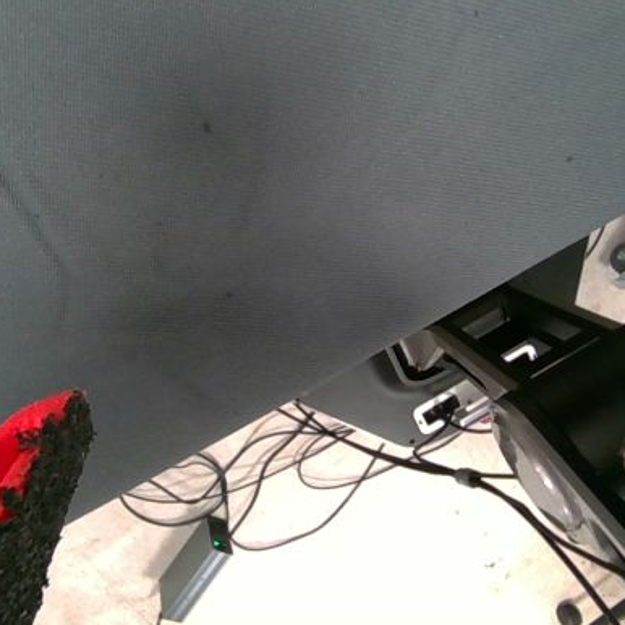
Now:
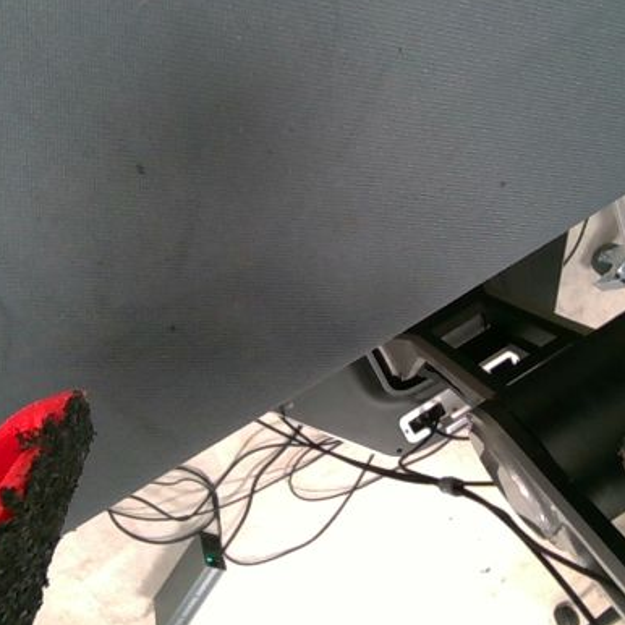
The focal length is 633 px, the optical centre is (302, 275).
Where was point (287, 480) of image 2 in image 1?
[296, 467]
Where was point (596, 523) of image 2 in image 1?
[623, 517]
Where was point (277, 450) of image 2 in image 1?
[287, 437]
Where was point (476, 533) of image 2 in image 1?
[483, 527]
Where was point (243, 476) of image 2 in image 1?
[252, 462]
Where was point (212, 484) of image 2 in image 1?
[222, 469]
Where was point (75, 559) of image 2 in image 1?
[84, 538]
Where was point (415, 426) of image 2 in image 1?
[428, 417]
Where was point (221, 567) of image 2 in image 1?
[227, 551]
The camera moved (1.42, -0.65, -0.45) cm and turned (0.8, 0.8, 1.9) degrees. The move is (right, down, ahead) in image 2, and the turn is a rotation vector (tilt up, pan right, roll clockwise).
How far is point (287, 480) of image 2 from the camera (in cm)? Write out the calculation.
In image 1: (296, 467)
Lens distortion: small
With the camera's turn undone = (296, 467) rotated by (-0.8, -0.8, -1.9) degrees = (294, 477)
Disparity in x = 294 - 287 = 7 px, too small to triangulate
Depth by eye ~ 132.5 cm
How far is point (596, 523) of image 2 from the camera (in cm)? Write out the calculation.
In image 1: (623, 517)
Lens distortion: small
With the camera's turn undone = (623, 517) rotated by (-0.8, -0.8, -1.9) degrees = (622, 515)
Disparity in x = 622 - 596 = 26 px
Pixels from centre = 622 - 302 = 320 px
Depth = (focal length * move right - pixels from centre * move ahead) / disparity = (633 * 1.42 - 320 * (-0.45)) / 26 = (898.86 - (-144)) / 26 = 1042.86 / 26 = 40.1 cm
